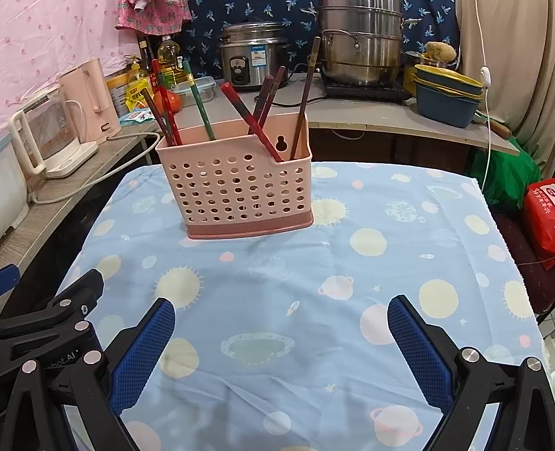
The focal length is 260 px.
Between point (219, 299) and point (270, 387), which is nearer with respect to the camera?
point (270, 387)

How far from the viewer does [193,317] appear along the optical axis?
27.7 centimetres

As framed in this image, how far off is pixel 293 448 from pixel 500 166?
3.076 ft

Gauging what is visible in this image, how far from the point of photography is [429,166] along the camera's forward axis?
0.740 metres

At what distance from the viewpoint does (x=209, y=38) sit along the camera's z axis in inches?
38.15

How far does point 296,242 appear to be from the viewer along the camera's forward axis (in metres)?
0.349

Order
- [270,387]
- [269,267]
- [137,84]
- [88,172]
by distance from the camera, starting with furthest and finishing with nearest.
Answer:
1. [137,84]
2. [88,172]
3. [269,267]
4. [270,387]

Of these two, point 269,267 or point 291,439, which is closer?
point 291,439

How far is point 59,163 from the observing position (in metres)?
0.475

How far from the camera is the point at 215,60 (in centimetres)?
106.7

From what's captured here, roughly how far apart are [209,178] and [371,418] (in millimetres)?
311

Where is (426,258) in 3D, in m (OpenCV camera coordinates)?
(0.195, 0.044, 0.304)

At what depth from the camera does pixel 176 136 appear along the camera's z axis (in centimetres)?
32.6

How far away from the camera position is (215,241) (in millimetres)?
366

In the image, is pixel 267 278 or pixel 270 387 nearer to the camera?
pixel 270 387

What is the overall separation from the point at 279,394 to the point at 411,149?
768 mm

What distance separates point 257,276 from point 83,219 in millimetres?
546

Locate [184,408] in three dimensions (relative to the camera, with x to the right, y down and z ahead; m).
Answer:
(-0.091, 0.176, 0.198)

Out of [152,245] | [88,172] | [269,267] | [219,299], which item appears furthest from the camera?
[88,172]

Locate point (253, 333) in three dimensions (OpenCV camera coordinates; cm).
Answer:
(-2.5, 11.2, 25.8)

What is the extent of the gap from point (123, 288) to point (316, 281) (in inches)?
10.19

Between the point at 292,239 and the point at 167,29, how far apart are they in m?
1.142

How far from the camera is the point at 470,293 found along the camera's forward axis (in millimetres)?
254
